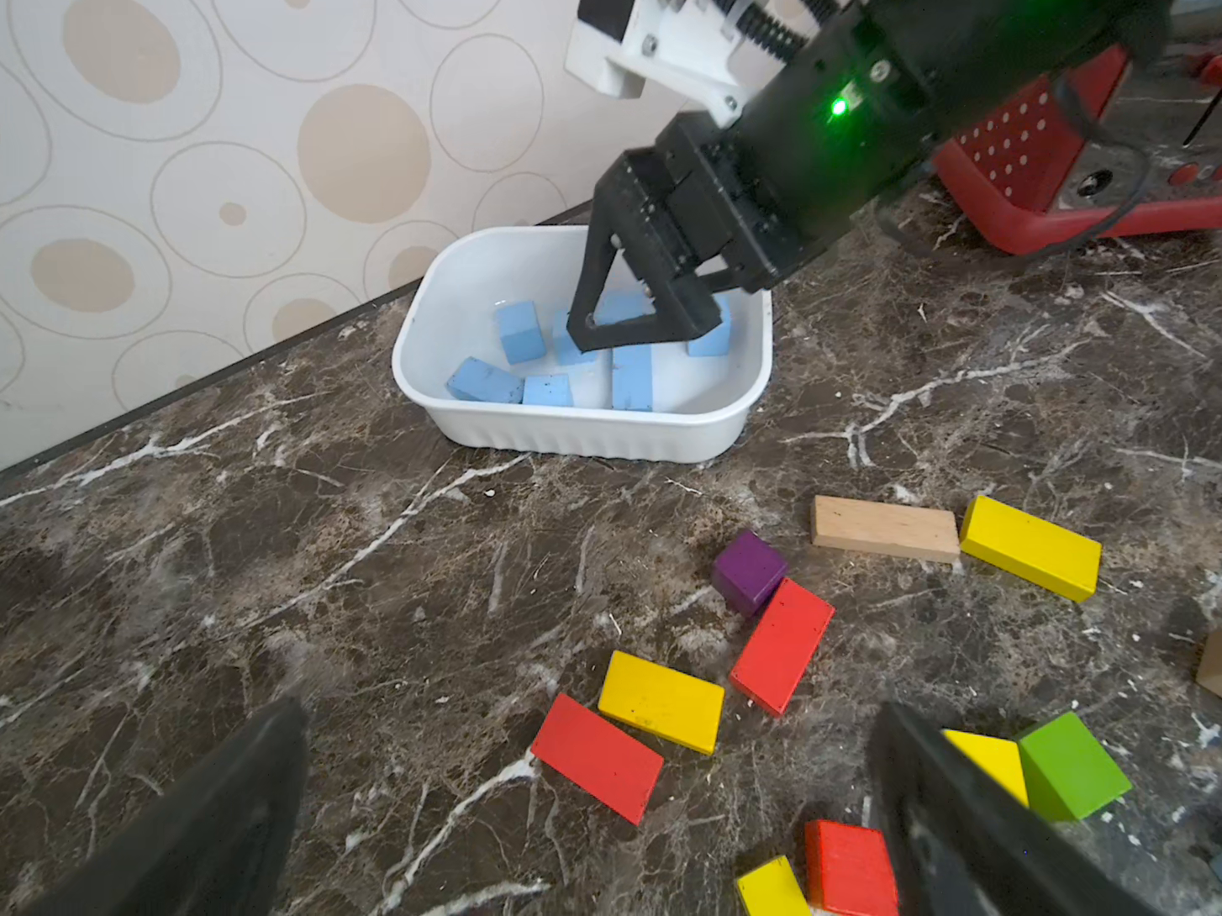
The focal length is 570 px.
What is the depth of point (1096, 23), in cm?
15.4
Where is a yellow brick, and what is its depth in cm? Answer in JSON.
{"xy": [760, 882], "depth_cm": 24.3}
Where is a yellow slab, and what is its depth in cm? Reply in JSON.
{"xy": [659, 700], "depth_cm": 28.7}
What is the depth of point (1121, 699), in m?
0.275
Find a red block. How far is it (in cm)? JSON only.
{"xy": [581, 742], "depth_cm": 28.0}
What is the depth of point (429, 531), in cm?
37.3
